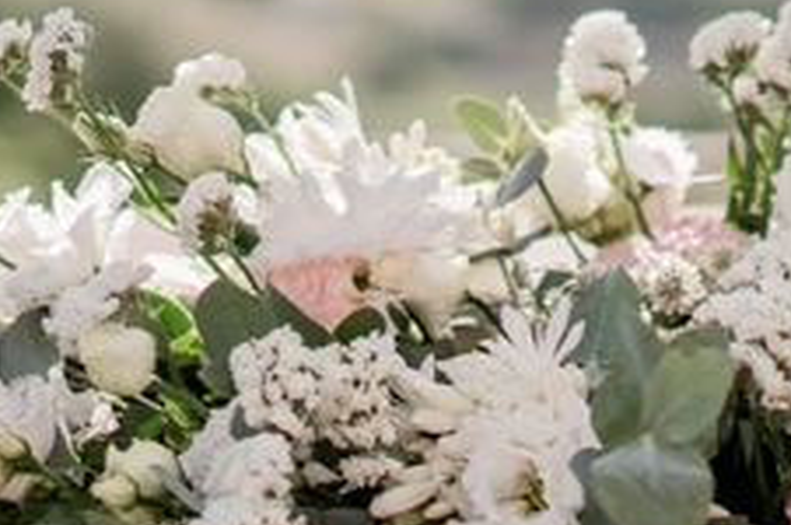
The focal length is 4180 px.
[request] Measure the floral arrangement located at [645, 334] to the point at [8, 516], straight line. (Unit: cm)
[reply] roughly 21 centimetres
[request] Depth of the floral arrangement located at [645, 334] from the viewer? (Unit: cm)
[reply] roughly 133 centimetres
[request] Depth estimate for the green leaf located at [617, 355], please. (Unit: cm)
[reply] roughly 132 centimetres
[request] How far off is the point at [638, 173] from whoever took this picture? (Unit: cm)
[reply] roughly 148 centimetres
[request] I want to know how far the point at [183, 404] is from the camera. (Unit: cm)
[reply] roughly 138 centimetres
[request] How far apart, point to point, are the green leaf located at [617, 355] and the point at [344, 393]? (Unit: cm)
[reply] roughly 9 centimetres
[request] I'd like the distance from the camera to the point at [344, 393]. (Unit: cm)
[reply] roughly 132 centimetres
